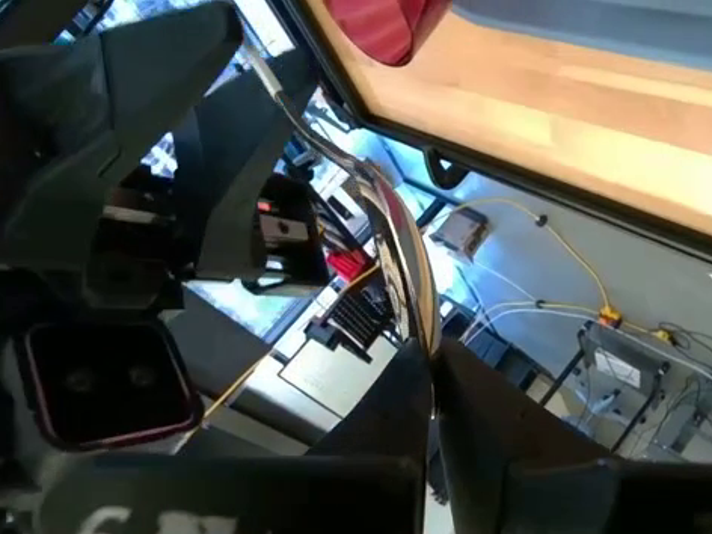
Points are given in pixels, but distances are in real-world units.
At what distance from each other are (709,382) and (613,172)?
3151 mm

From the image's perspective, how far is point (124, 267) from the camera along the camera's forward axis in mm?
167

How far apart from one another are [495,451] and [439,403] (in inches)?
1.09

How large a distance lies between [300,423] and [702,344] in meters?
3.292

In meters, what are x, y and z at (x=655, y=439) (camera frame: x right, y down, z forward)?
(1.999, 1.154, 3.104)

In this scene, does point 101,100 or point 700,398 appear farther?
point 700,398

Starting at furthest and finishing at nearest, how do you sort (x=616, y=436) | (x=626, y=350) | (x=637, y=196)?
(x=616, y=436), (x=626, y=350), (x=637, y=196)

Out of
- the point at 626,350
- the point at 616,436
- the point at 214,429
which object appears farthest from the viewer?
the point at 214,429

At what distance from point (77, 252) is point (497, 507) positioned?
135 mm

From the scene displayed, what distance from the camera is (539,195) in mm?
557

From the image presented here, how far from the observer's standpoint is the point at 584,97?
41.3 cm

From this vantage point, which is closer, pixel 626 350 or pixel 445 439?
pixel 445 439

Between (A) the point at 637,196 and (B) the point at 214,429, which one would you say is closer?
(A) the point at 637,196

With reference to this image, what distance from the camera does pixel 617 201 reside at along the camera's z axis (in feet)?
1.616

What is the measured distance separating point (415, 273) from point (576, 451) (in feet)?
0.195

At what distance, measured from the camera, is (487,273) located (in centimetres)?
396.7

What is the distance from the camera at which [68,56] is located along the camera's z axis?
5.42 inches

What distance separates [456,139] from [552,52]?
0.781 ft

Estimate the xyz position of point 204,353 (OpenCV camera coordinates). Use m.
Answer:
(-1.232, 0.710, 4.045)

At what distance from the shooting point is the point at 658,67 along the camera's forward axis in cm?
33.7

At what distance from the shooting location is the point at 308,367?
4.269m

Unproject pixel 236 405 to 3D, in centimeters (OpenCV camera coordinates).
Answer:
(-104.2, 120.8, 430.5)

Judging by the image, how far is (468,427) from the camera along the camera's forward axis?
7.4cm
